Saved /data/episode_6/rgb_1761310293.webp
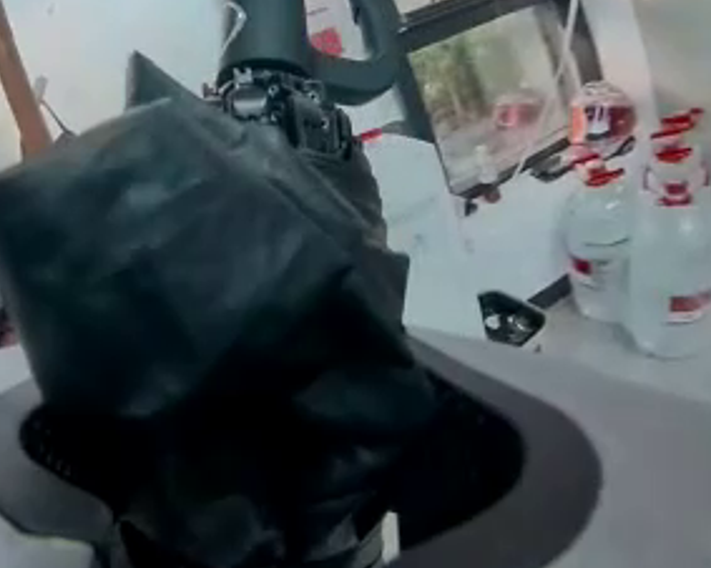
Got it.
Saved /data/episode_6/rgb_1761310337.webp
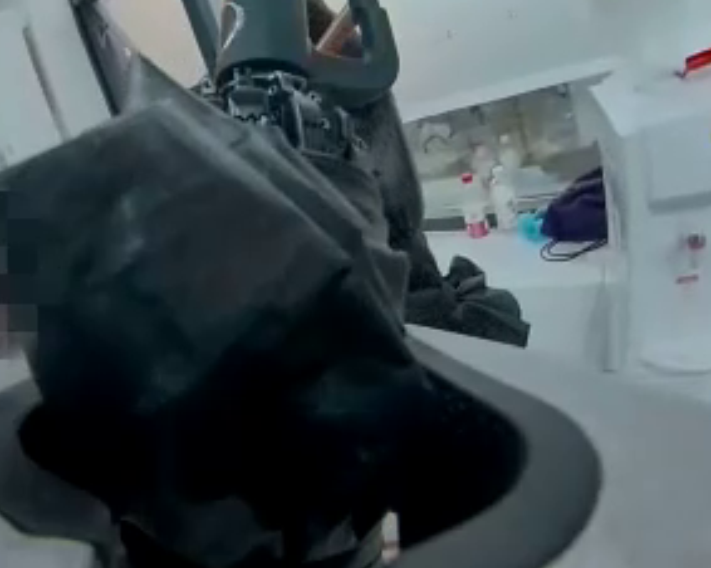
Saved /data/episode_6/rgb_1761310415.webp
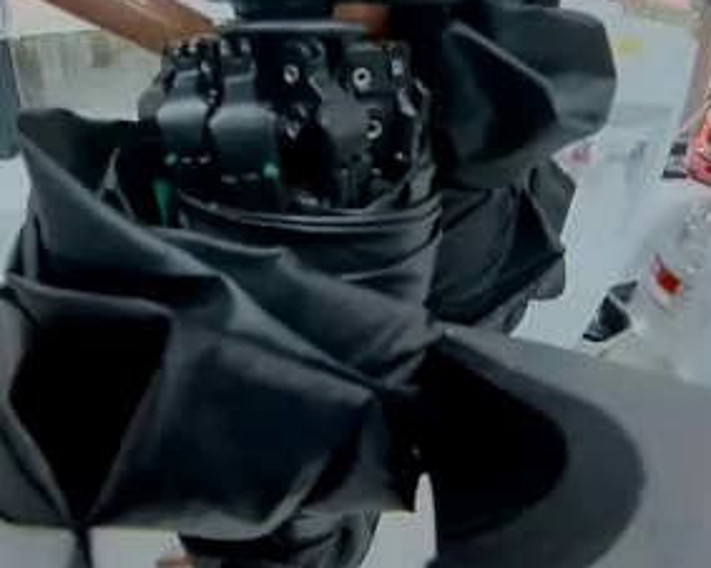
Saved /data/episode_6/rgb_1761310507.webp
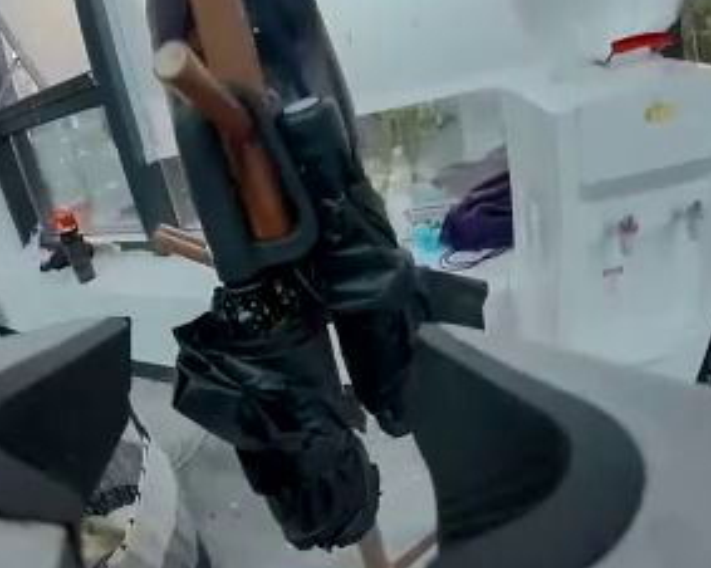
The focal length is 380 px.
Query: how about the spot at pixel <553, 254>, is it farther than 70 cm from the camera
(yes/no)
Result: No
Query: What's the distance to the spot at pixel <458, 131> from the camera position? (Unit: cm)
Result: 113.8
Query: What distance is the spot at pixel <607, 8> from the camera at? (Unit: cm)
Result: 38.2
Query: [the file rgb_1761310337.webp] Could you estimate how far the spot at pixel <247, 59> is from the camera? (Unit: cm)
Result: 9.2
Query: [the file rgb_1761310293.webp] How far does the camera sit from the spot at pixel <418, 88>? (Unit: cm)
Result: 118.5
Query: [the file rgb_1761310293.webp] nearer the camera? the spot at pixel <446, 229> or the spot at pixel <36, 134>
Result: spot at pixel <36, 134>
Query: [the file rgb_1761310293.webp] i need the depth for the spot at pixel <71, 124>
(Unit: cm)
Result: 97.8
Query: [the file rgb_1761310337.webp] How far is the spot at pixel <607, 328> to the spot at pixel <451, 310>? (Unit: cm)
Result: 80.3
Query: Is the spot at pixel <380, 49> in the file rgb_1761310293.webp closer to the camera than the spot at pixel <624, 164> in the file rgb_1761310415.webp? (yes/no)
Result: Yes
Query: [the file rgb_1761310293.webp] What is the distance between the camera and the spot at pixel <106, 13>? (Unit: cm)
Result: 84.7
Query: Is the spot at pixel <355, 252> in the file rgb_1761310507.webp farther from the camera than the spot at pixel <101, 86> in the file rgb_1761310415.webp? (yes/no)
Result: No
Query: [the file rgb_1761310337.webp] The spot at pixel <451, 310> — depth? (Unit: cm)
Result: 36.1
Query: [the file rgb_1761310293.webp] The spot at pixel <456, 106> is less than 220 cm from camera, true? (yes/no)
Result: Yes
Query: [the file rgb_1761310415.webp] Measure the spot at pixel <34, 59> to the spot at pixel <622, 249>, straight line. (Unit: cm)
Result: 151.2
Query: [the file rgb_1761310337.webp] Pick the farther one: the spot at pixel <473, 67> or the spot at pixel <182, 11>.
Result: spot at pixel <182, 11>
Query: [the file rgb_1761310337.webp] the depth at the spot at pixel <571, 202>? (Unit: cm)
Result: 98.2
